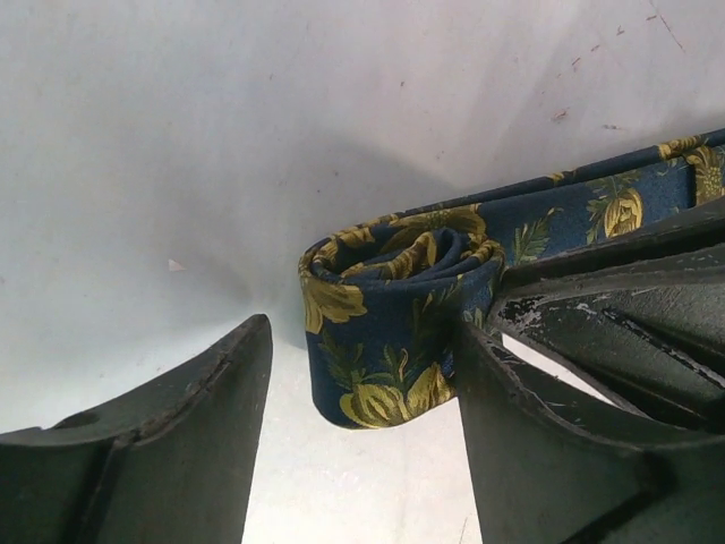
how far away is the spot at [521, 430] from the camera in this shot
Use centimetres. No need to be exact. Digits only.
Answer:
8
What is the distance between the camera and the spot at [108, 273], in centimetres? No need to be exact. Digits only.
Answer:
14
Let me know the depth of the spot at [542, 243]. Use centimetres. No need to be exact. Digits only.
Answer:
19
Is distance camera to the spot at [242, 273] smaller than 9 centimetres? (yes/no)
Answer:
no
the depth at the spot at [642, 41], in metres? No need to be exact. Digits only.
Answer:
0.20
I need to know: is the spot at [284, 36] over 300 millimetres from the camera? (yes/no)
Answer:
no
